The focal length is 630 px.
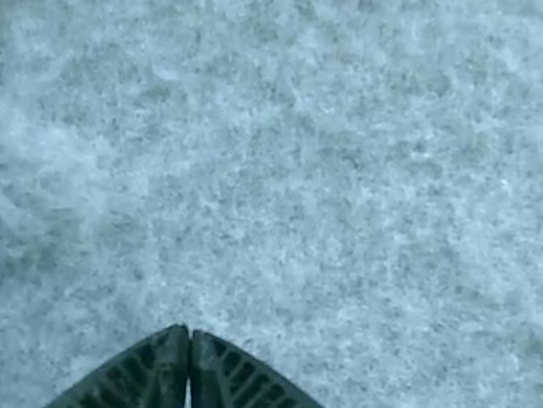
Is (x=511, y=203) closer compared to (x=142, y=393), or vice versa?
(x=142, y=393)

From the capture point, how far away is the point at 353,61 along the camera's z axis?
165 millimetres

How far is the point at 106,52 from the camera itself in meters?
0.158

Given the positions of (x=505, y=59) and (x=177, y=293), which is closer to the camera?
(x=177, y=293)

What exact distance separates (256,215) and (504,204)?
2.43 inches

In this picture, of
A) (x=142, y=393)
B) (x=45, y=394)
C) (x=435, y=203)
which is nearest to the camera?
(x=142, y=393)

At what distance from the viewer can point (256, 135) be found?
0.519ft

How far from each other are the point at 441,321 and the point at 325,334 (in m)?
0.028

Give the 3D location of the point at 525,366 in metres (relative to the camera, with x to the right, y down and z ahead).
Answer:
(0.060, 0.039, 0.154)

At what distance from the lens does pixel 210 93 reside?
15.9 cm

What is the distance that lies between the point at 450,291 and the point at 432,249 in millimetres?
11

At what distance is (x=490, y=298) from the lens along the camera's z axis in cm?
15.6

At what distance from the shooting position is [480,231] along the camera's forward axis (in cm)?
15.9

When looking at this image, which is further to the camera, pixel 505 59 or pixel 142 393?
pixel 505 59

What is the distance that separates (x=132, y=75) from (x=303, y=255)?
0.061 meters

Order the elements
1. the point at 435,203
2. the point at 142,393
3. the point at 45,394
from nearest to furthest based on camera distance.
1. the point at 142,393
2. the point at 45,394
3. the point at 435,203

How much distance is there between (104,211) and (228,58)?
0.050m

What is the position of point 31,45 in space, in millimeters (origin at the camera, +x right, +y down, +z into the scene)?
(-59, -39, 156)

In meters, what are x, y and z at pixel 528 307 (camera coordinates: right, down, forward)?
(0.062, 0.025, 0.157)

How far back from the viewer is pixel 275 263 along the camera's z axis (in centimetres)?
15.2

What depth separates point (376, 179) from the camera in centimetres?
15.9

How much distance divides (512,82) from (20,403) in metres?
0.144

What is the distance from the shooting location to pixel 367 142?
6.34 inches
